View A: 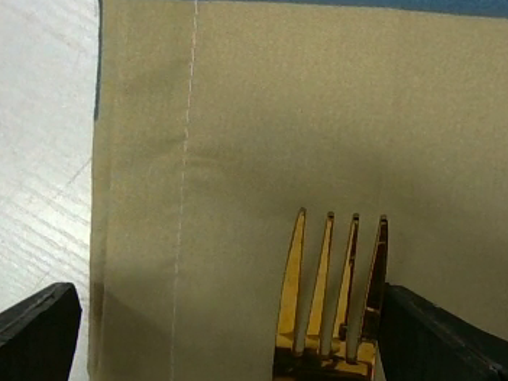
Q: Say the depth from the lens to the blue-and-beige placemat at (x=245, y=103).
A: 14.9 cm
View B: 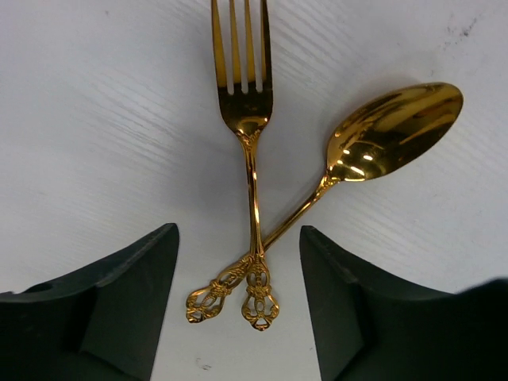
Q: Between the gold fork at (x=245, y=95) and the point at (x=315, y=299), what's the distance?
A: 9.6 cm
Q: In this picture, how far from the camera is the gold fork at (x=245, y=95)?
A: 14.7 cm
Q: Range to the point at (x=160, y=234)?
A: 12.5 cm
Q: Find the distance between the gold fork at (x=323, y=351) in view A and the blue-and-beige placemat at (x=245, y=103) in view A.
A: 6.8 cm
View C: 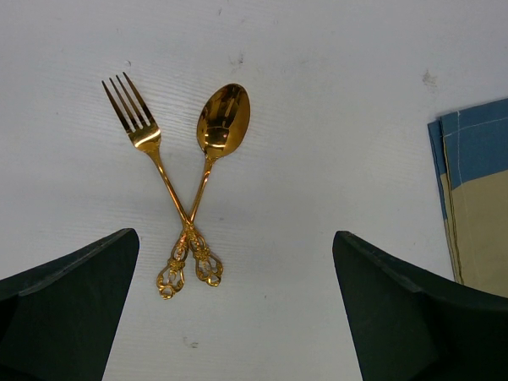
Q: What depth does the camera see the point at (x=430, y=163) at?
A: 34.6 cm
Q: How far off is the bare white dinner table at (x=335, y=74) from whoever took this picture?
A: 31.4 cm
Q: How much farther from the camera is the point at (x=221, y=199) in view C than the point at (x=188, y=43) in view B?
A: 16.8 cm
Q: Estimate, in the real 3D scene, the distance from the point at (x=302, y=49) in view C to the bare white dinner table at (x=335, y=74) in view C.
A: 4.0 cm
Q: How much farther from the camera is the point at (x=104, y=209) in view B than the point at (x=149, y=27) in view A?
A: 2.6 cm
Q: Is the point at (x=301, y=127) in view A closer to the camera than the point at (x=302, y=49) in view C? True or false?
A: True
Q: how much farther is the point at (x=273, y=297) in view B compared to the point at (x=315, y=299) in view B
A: 9.8 cm
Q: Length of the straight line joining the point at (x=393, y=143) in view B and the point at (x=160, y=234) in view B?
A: 11.0 cm
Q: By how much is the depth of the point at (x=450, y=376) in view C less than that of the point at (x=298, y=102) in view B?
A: 8.5 cm
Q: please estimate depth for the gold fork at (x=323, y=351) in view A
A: 14.8 cm
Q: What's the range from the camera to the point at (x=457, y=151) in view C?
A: 34.9 cm
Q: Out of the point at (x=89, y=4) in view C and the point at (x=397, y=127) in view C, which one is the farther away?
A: The point at (x=397, y=127) in view C
